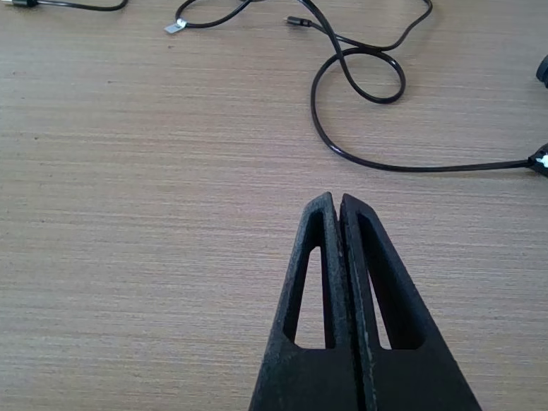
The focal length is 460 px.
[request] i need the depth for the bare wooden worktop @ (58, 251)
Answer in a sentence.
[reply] The distance between the lens and the bare wooden worktop @ (58, 251) is 300 millimetres.
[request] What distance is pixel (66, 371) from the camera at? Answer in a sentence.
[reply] Looking through the camera, pixel (66, 371) is about 258 millimetres away.
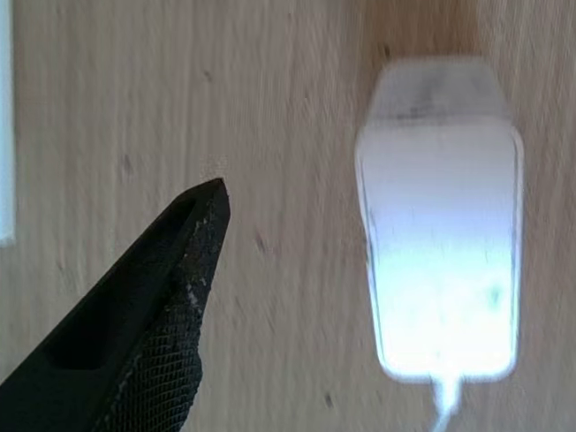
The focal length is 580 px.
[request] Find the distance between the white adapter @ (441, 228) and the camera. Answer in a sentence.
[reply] In camera coordinates, the white adapter @ (441, 228) has a depth of 95 millimetres.
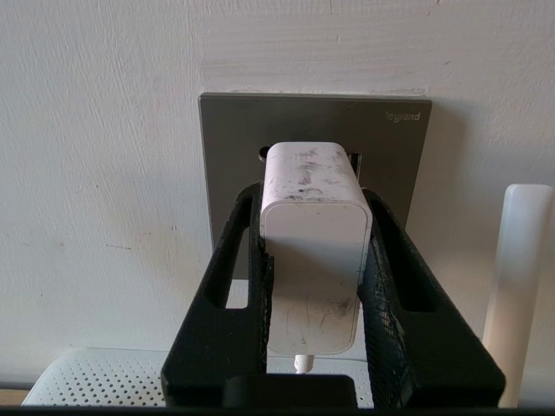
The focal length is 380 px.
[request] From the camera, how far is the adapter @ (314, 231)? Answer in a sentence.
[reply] The distance between the lens and the adapter @ (314, 231) is 101 millimetres.
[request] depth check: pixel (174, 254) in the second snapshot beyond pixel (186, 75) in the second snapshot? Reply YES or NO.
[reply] NO
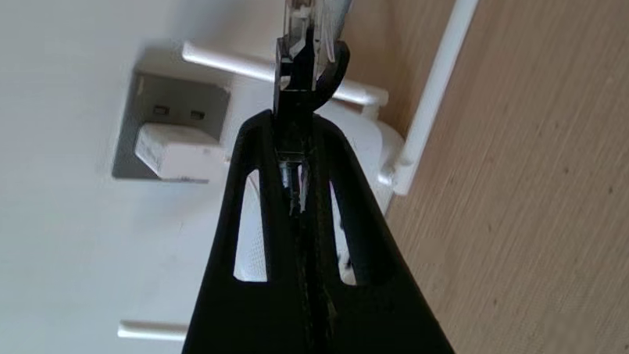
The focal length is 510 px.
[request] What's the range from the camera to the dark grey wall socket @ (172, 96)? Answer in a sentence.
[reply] The photo places the dark grey wall socket @ (172, 96) at a depth of 383 millimetres.
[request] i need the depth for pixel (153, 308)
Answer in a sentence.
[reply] The distance from the camera to pixel (153, 308) is 477 millimetres.
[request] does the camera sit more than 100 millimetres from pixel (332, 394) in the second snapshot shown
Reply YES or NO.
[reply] YES
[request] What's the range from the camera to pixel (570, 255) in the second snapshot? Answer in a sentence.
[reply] The depth at pixel (570, 255) in the second snapshot is 143 millimetres.
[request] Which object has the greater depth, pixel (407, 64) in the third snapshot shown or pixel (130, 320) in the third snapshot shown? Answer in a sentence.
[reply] Of pixel (407, 64) in the third snapshot shown and pixel (130, 320) in the third snapshot shown, the more distant from the viewpoint is pixel (130, 320) in the third snapshot shown.
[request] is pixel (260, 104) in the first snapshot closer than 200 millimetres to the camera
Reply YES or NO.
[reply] NO
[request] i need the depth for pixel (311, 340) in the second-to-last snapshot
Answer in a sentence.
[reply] Relative to the camera, pixel (311, 340) in the second-to-last snapshot sits at a depth of 117 millimetres.
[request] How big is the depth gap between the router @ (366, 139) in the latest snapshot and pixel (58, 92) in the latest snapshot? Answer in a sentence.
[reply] The depth gap between pixel (58, 92) in the latest snapshot and the farther router @ (366, 139) in the latest snapshot is 65 millimetres.
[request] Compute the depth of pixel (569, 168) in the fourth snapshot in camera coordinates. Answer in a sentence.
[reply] Looking through the camera, pixel (569, 168) in the fourth snapshot is about 338 millimetres away.
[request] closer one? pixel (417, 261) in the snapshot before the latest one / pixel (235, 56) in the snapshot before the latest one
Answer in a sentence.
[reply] Comparing how far pixel (417, 261) in the snapshot before the latest one and pixel (235, 56) in the snapshot before the latest one are from the camera, the nearer is pixel (417, 261) in the snapshot before the latest one.
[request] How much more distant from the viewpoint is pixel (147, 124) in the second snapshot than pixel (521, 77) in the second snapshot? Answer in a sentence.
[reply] The range offset of pixel (147, 124) in the second snapshot beyond pixel (521, 77) in the second snapshot is 29 millimetres.
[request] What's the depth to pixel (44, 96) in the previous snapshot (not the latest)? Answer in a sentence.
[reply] The camera's distance to pixel (44, 96) in the previous snapshot (not the latest) comes out to 157 millimetres.
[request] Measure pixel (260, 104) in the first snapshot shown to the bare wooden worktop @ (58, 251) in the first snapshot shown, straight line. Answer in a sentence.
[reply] The distance of pixel (260, 104) in the first snapshot shown from the bare wooden worktop @ (58, 251) in the first snapshot shown is about 187 millimetres.
